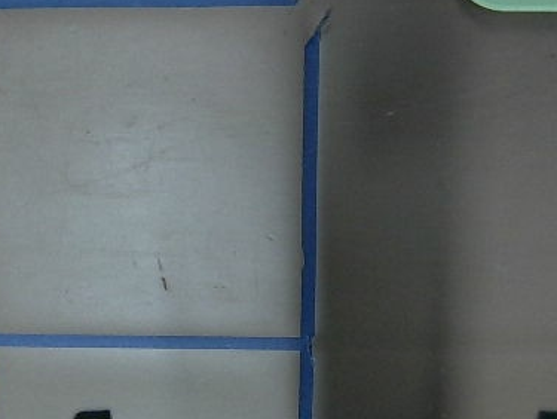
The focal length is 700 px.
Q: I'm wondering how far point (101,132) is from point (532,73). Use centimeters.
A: 28.6 cm
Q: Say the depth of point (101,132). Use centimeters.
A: 46.5 cm
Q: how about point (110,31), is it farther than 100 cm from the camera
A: no
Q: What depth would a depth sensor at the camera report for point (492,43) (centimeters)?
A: 44.9 cm
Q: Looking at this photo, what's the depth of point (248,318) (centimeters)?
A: 49.6 cm
